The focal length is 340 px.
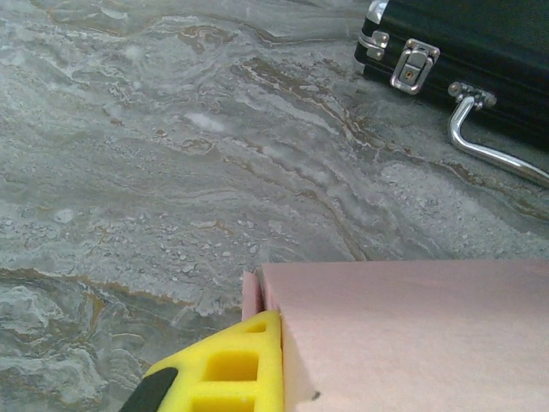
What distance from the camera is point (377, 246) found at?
0.21m

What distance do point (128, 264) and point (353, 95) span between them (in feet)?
0.73

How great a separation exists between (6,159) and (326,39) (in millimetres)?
291

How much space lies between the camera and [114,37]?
1.002 ft

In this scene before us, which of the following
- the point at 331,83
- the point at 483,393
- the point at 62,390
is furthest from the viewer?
the point at 331,83

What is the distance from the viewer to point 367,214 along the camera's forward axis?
0.722ft

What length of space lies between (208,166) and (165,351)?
4.67 inches

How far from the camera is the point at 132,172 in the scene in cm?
22.1

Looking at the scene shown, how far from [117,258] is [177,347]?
61 millimetres

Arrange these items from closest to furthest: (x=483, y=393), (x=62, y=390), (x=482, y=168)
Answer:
(x=483, y=393) → (x=62, y=390) → (x=482, y=168)

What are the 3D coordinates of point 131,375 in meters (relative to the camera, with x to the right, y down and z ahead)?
(-0.068, 0.078, 0.155)

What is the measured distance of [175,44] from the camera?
1.012ft

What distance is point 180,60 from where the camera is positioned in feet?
0.97

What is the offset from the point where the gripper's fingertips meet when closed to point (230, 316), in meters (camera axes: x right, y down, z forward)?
(-0.026, 0.022, 0.082)

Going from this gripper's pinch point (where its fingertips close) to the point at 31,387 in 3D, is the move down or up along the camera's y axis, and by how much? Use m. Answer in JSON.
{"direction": "down", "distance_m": 0.046}

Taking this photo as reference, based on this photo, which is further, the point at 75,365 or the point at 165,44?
the point at 165,44

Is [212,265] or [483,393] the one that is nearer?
[483,393]

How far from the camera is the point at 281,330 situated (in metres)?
0.08

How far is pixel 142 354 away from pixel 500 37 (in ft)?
1.01

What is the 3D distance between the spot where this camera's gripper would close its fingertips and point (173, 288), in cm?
10.5

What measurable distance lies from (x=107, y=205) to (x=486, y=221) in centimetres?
24.6

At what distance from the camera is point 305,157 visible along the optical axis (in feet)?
0.80

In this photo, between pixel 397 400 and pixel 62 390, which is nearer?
pixel 397 400

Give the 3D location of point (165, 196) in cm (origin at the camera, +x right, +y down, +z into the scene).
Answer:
(-7.1, -0.6, 21.3)

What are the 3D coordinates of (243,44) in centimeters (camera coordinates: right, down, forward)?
(-3.4, -15.5, 31.9)

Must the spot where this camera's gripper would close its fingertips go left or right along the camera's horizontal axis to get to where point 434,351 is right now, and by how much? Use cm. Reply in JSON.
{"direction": "right", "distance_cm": 3.0}

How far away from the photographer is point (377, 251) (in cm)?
20.5
